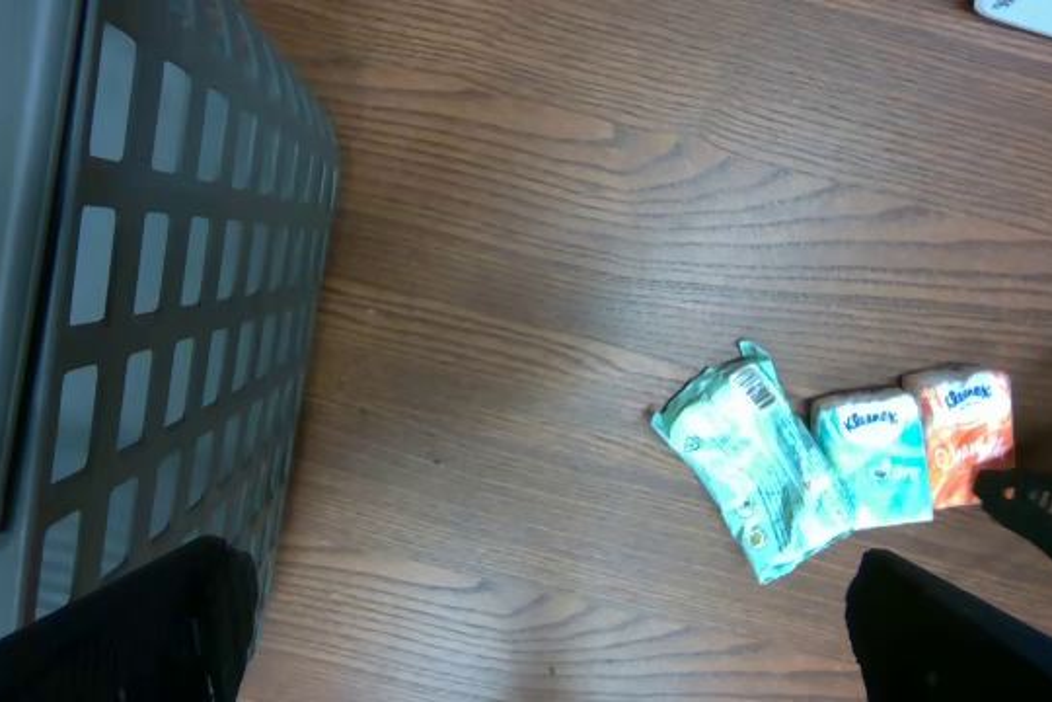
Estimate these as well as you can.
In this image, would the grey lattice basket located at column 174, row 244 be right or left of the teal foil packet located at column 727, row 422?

left

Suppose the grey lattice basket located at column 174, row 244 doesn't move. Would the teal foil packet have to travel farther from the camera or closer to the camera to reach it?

closer

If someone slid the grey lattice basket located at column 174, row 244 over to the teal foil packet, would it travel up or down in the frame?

down

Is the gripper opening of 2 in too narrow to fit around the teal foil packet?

yes

